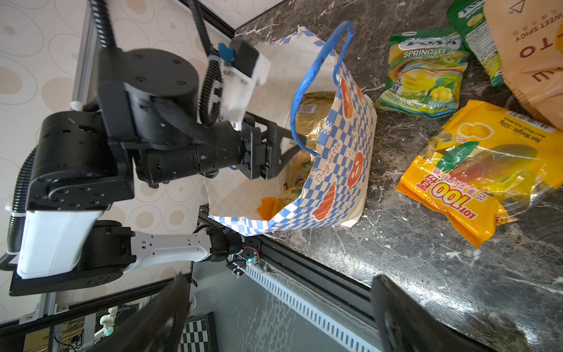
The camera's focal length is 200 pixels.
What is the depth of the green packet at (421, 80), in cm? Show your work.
Physical span ≈ 15.8 cm
Edges: (414, 114), (433, 27)
Span in pixels = sqrt((433 - 414)^2 + (114 - 27)^2) = 89 px
Distance from the camera = focal length * physical span / span in pixels = 200 * 15.8 / 89 = 35.5 cm
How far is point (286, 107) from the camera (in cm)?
48.3
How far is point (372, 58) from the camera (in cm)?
43.9
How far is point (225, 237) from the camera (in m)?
0.594
